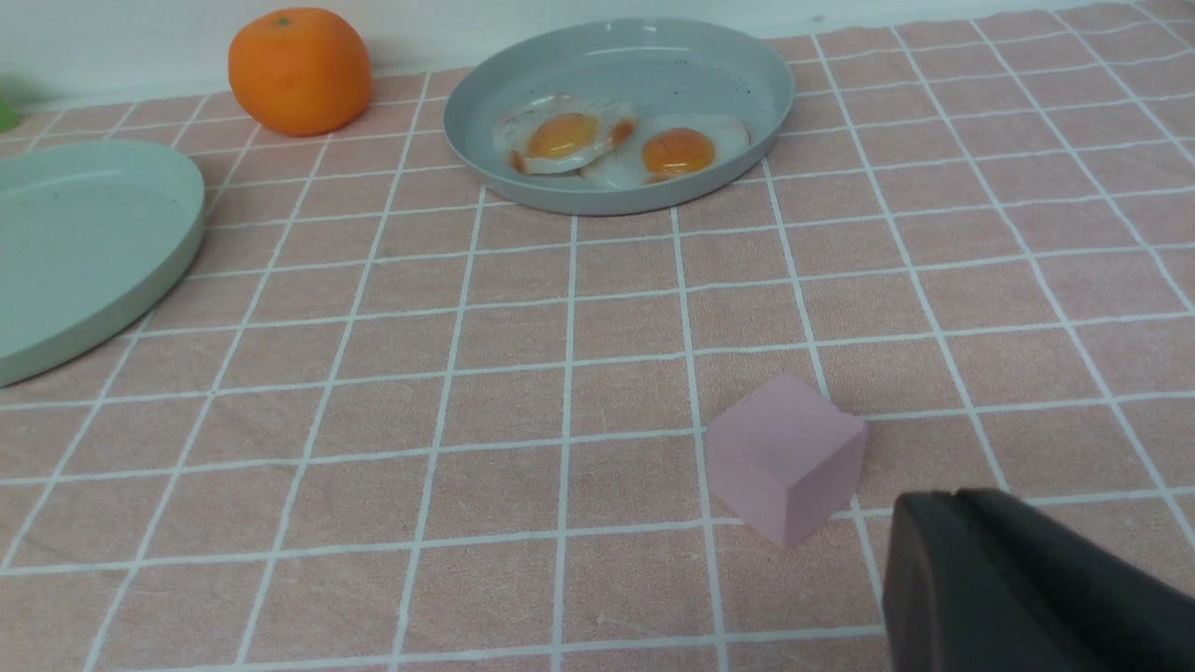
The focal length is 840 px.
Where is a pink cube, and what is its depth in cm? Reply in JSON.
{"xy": [786, 441], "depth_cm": 25.0}
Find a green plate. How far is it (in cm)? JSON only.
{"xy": [101, 199], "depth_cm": 46.4}
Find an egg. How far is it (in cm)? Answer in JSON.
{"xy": [557, 132], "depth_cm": 44.8}
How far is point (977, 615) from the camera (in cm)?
8.6
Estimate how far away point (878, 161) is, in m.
0.420
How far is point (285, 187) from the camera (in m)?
0.461
